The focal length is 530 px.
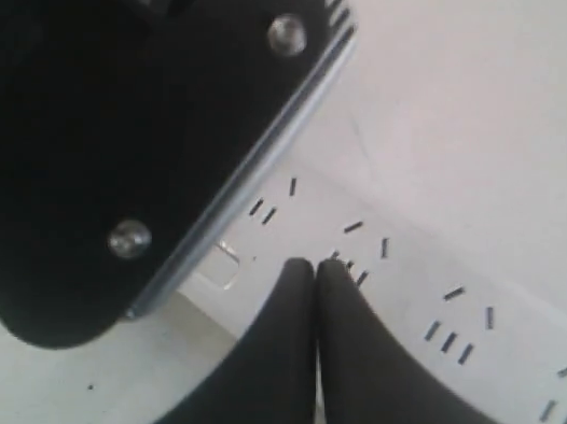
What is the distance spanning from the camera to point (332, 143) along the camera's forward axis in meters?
0.23

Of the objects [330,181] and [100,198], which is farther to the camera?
[330,181]

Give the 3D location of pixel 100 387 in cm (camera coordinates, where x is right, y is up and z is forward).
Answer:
(-6.9, -6.6, 21.0)

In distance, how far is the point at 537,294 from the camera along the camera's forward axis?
0.20 metres

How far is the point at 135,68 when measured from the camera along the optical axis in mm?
94

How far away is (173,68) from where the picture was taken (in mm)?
94

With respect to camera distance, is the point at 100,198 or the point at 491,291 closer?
the point at 100,198

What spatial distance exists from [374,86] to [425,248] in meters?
0.08

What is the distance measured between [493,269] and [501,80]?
8.9 centimetres

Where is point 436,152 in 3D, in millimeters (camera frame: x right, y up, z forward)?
(66, 26, 227)

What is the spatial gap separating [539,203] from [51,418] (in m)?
0.21

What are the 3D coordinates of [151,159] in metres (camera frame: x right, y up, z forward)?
(-0.023, 0.009, 0.095)

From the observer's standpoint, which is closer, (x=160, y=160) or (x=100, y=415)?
(x=160, y=160)

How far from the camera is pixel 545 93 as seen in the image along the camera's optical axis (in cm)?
22.9

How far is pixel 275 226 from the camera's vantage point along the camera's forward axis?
209 mm

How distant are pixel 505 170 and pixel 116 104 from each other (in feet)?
0.57

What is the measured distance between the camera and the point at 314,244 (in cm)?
20.5

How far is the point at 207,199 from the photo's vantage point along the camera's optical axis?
0.10 metres

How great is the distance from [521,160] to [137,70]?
179mm

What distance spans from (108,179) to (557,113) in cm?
20.1

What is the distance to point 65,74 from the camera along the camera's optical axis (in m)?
0.09
